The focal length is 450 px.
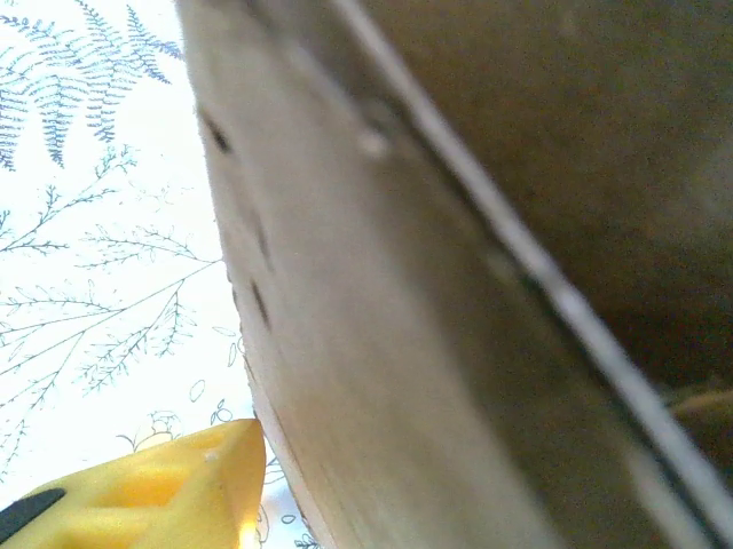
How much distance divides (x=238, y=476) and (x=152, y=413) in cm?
10.0

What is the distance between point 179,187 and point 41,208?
5.4cm

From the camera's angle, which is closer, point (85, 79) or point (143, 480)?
point (143, 480)

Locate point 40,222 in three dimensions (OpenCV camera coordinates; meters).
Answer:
(-0.134, -0.021, 0.180)

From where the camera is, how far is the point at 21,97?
0.20 metres

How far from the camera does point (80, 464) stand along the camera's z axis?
14.9 cm

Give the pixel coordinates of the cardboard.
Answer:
(458, 286)

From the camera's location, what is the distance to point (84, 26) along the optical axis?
8.93 inches

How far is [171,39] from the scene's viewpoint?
0.778 ft

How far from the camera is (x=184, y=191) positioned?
0.657ft

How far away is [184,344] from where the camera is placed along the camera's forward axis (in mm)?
173

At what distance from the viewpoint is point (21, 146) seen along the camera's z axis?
19.2 cm

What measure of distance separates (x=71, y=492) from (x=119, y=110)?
198mm

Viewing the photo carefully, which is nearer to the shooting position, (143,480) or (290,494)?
(143,480)

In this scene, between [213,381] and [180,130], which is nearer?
[213,381]

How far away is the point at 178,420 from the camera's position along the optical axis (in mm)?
161

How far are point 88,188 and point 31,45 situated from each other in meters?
0.09

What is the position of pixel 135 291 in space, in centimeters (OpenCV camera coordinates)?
(-9.4, 0.6, 17.7)
